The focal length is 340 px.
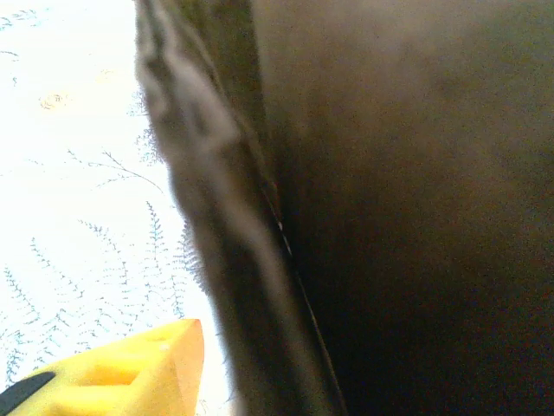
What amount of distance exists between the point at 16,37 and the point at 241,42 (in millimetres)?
207

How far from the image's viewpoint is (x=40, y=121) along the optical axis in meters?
0.24

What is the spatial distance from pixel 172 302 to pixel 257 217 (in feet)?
0.20

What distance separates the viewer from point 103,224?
198mm

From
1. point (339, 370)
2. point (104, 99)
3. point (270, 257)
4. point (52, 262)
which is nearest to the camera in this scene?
point (339, 370)

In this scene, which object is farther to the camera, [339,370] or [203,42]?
[203,42]

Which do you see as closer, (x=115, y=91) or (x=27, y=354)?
(x=27, y=354)

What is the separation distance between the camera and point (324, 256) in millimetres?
165

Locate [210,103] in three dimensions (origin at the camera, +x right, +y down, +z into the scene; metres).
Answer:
(-0.046, -0.069, 0.222)

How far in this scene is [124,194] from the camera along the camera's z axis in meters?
0.20

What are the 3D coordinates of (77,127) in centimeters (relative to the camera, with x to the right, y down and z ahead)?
(-14.1, -5.6, 23.3)

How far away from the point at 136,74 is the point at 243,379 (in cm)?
22.0

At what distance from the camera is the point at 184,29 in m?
0.25

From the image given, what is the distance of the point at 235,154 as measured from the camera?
20.2 cm

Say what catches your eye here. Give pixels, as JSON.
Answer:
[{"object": "dark cardboard wall", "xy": [407, 209]}]

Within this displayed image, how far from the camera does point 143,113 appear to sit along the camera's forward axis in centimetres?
23.0

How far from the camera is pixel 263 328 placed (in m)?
0.16

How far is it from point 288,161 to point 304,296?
0.250ft
